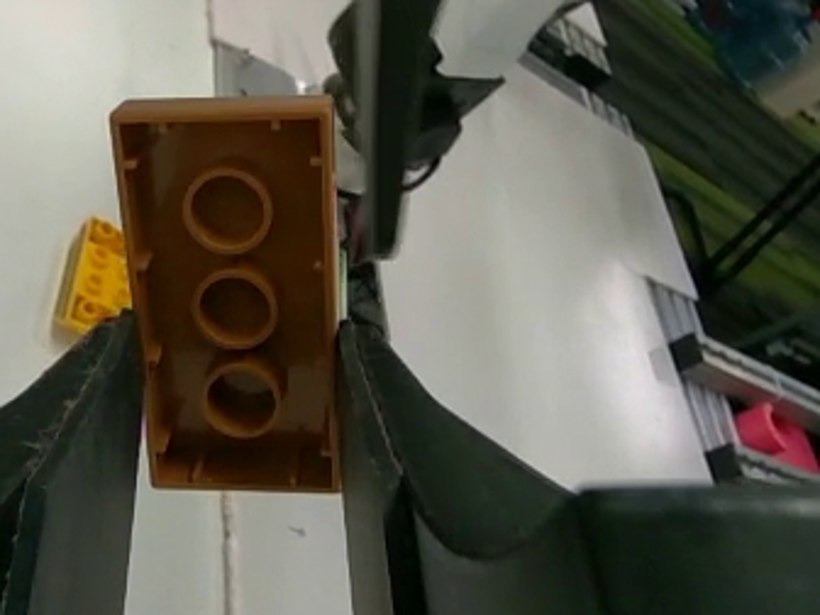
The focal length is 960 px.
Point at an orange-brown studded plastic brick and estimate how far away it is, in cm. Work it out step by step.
Location: (220, 176)
Edges: (131, 297), (334, 292)
Size in the image = √((334 − 131)² + (297 − 292)²) = 203 px
Real size ≈ 3.0 cm
Depth = focal length × real size / size in the image = 960 × 3.0 / 203 = 14.2 cm
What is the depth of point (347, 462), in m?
0.124
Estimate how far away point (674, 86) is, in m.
3.953
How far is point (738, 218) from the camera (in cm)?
364.2
